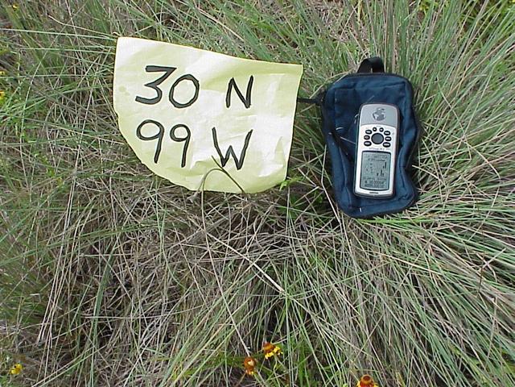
* **point-to-point distance the black fabric pouch near (346,136)–the white gps body near (376,150) (meters):** 0.07
* **width of the white gps body near (376,150) (meters):** 0.06
* **width across the yellow paper near (203,116) (meters):** 0.29
* **the black fabric pouch near (346,136) camera distance (meters):** 1.51
* **the black fabric pouch near (346,136) span across (meters):** 0.15
* **the white gps body near (376,150) vs the black fabric pouch near (346,136) bigger:** black fabric pouch
